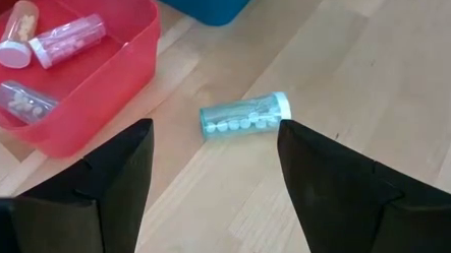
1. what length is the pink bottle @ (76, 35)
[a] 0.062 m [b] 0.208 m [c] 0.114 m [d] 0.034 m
a
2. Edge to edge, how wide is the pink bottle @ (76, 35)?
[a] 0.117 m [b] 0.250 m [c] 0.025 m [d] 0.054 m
c
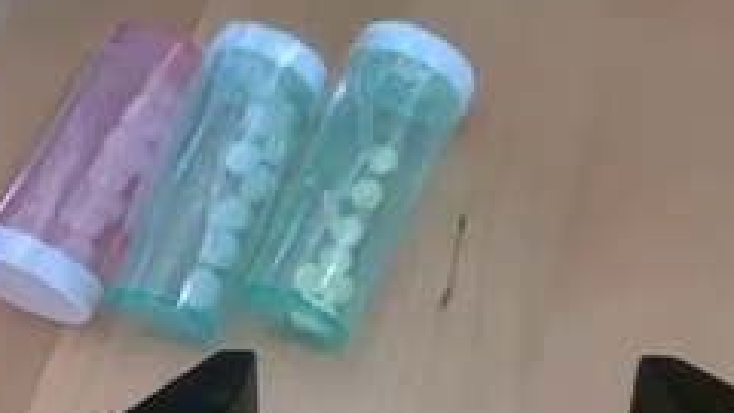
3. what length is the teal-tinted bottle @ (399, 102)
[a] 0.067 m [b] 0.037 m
a
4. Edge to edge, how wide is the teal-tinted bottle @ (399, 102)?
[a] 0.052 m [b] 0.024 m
b
